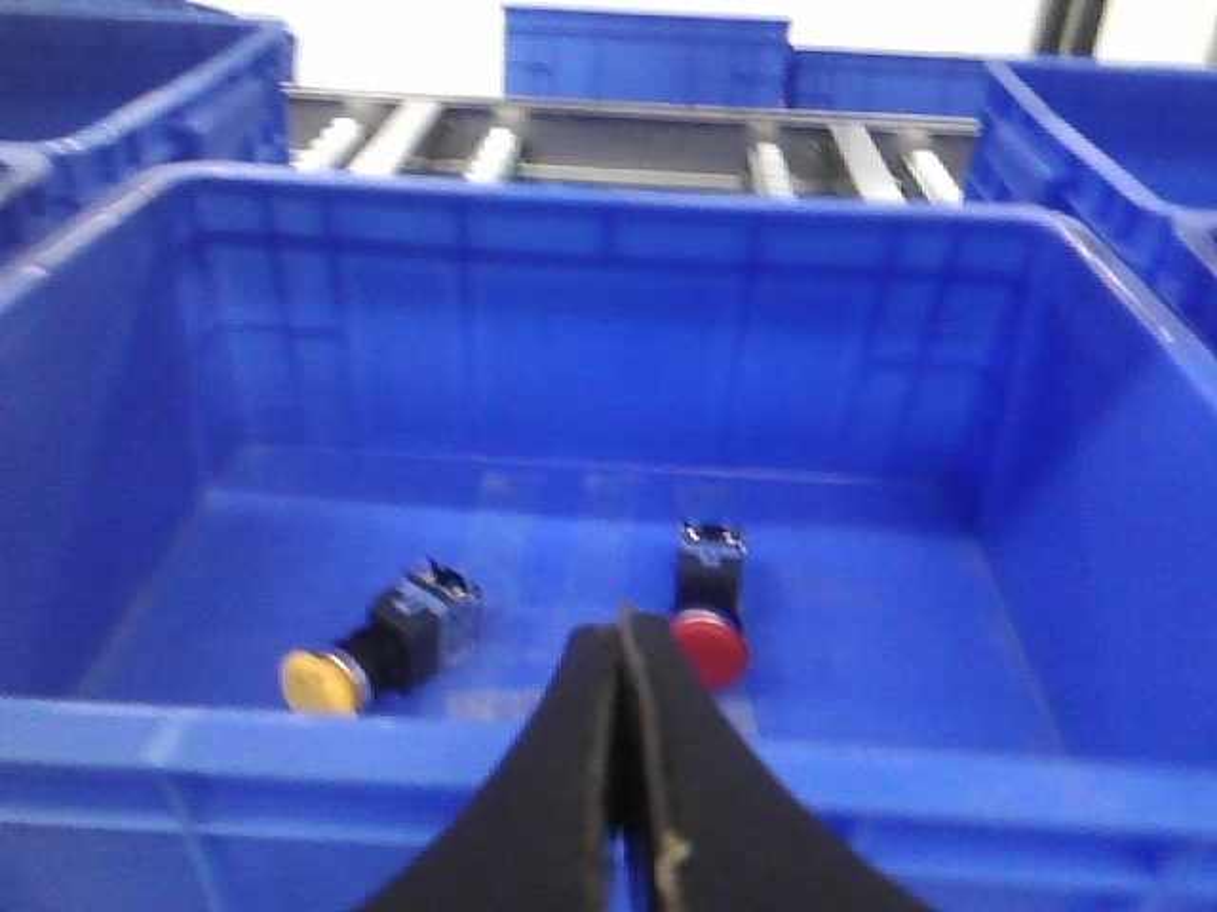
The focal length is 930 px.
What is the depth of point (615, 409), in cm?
46.6
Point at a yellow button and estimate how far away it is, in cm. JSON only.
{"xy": [318, 684], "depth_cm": 33.5}
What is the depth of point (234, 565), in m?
0.424
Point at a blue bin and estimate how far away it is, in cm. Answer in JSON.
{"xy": [563, 52], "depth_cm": 106.1}
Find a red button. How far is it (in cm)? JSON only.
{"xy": [715, 646], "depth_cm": 36.2}
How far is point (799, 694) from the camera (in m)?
0.371
